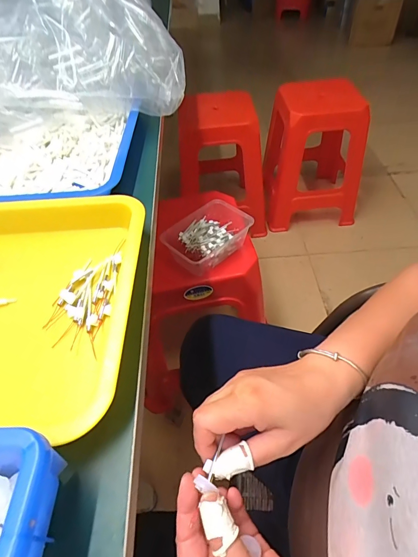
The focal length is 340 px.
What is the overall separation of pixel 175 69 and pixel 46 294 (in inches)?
17.17

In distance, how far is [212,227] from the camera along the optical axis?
0.71 meters

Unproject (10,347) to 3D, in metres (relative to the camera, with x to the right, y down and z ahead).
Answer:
(-0.176, 0.061, 0.303)

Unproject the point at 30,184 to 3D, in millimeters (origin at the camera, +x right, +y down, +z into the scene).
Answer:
(-232, -122, 445)

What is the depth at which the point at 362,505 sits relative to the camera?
9.40 inches

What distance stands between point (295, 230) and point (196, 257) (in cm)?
84.3

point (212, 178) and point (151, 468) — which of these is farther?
point (212, 178)

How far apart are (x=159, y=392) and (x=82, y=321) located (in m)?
0.64

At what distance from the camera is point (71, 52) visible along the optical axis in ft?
1.59

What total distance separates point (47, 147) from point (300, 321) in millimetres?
987

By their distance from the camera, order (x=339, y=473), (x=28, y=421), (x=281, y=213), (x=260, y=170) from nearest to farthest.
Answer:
(x=28, y=421) < (x=339, y=473) < (x=260, y=170) < (x=281, y=213)

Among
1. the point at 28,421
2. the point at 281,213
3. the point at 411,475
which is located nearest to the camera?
the point at 411,475

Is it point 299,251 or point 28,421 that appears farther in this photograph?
point 299,251

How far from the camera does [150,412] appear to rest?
0.95m

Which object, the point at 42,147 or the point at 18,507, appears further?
the point at 42,147

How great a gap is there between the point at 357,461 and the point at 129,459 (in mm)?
171

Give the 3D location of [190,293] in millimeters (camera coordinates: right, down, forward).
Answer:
(-37, 29, 686)

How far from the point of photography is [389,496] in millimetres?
212

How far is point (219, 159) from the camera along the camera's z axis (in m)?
1.50

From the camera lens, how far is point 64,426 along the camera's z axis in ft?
0.77

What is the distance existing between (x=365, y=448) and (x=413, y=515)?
0.216 ft

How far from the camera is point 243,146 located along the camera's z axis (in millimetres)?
1176

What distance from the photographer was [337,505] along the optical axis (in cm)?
26.1
